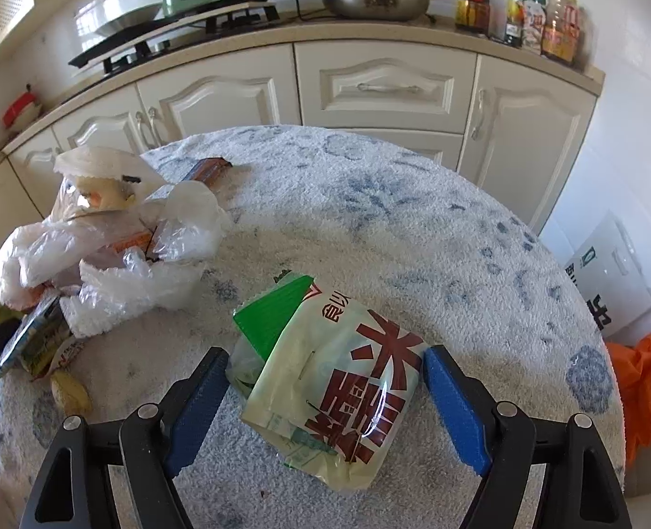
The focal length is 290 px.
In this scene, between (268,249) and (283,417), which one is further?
(268,249)

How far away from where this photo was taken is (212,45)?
478 mm

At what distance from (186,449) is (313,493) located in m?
0.053

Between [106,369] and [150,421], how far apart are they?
0.305 ft

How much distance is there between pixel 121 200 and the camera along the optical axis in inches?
4.53

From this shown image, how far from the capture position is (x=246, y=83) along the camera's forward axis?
56.0cm

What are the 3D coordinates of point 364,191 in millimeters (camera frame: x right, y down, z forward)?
(27, -51, 199)

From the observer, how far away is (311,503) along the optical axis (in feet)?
0.277

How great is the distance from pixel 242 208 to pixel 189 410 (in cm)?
14.9

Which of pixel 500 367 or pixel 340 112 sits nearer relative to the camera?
pixel 500 367

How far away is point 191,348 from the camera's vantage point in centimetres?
13.1

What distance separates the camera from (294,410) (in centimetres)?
9.1

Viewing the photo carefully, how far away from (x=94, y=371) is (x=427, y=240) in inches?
8.26

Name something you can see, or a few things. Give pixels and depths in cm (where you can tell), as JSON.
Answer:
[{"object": "white sack", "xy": [612, 278]}, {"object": "pan", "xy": [373, 2]}, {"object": "table", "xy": [379, 225], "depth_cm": 17.6}, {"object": "orange bag", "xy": [643, 387]}]

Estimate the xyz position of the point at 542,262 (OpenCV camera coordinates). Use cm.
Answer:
(13.8, -0.2, 15.0)

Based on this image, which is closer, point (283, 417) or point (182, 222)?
point (283, 417)

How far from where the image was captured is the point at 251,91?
57.6 centimetres

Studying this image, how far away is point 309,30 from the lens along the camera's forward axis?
0.462 meters
